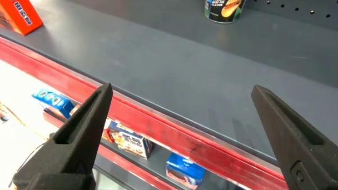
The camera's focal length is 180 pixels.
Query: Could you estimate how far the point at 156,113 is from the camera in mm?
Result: 224 mm
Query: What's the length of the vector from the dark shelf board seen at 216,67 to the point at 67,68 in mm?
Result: 216 mm
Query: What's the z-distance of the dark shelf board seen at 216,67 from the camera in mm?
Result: 275 mm
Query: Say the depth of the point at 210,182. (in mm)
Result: 524 mm
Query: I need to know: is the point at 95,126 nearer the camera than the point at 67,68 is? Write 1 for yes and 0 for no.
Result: 1
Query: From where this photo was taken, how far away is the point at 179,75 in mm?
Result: 264 mm
